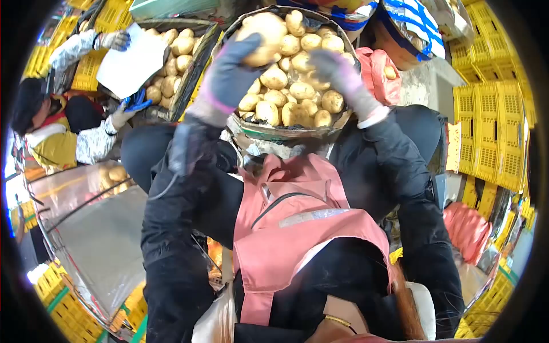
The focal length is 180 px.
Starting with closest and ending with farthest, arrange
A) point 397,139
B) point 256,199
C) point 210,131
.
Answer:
point 210,131
point 397,139
point 256,199

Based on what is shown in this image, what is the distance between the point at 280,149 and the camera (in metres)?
0.760

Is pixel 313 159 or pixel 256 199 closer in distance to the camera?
pixel 256 199

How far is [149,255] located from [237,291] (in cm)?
14.9

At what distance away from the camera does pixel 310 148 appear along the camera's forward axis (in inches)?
29.33

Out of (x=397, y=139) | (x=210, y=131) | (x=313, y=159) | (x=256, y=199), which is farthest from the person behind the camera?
(x=313, y=159)

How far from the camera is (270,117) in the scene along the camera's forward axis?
0.487 meters

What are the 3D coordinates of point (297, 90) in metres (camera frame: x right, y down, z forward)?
(0.072, -0.253, 0.526)

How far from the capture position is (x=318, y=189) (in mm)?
444

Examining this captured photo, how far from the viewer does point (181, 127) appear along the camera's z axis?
184 millimetres

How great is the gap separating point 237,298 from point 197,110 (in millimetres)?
253

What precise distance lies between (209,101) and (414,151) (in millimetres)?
365

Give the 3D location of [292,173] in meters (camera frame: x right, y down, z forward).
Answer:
(0.069, 0.020, 0.687)

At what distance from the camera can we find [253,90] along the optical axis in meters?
0.531

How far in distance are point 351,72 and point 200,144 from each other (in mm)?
289

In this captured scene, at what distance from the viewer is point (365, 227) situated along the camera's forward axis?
202 millimetres

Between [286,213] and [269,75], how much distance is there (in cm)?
42.1

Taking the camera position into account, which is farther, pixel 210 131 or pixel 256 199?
pixel 256 199

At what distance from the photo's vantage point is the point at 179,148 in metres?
0.193

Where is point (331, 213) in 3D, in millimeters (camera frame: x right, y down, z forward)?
(97, 78, 286)

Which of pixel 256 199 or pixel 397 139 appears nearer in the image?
pixel 397 139

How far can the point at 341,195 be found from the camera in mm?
417

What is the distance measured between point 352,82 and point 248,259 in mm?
342
